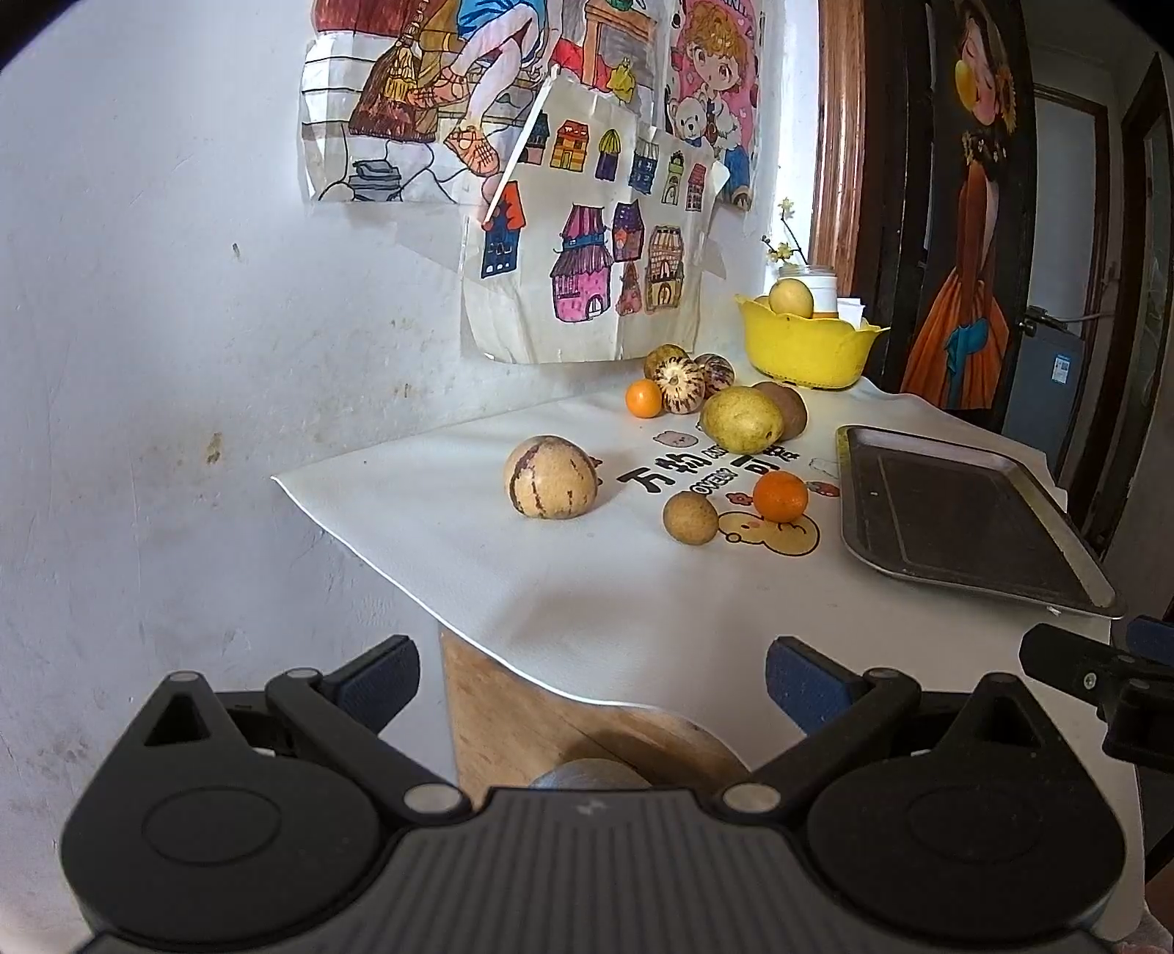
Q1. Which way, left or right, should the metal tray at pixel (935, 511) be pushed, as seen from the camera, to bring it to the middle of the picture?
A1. Left

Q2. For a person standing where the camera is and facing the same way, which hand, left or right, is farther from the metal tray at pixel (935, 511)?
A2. Left

